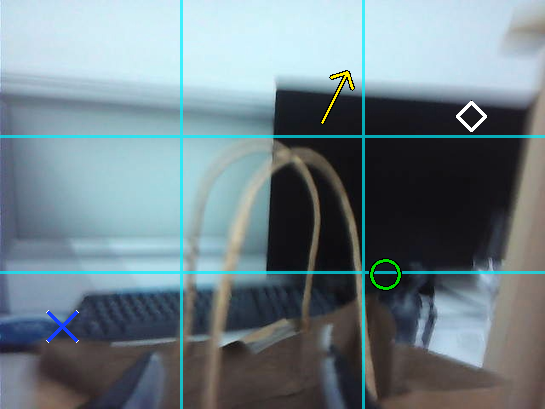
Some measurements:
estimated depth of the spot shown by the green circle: 0.754 m
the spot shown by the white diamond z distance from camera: 0.659 m
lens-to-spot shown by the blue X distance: 0.651 m
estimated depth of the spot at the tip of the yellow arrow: 0.716 m
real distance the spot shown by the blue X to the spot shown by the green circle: 0.583 m
